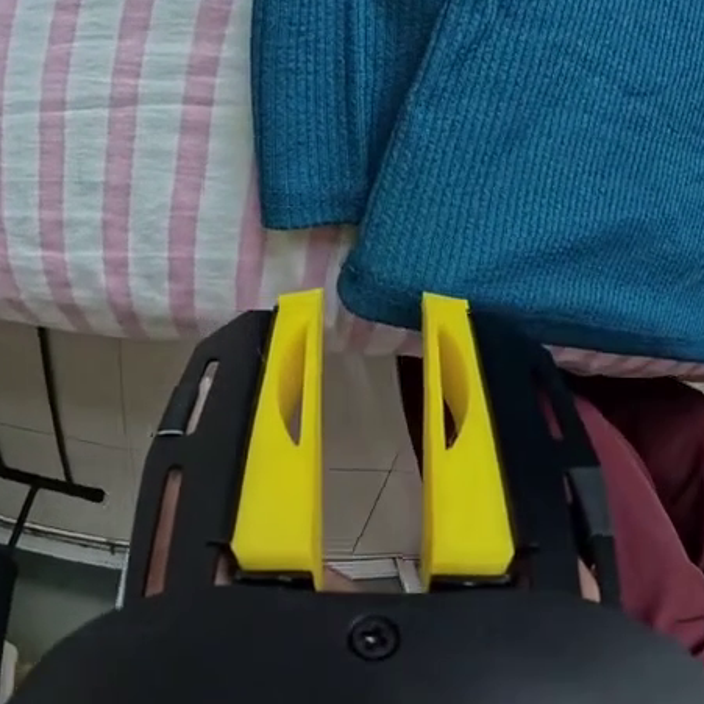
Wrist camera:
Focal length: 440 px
range to point (272,81): 17 cm
excess range of point (81,475) relative to point (278,122): 106 cm
farther object (point (266,200) | point (511,480)): point (266,200)
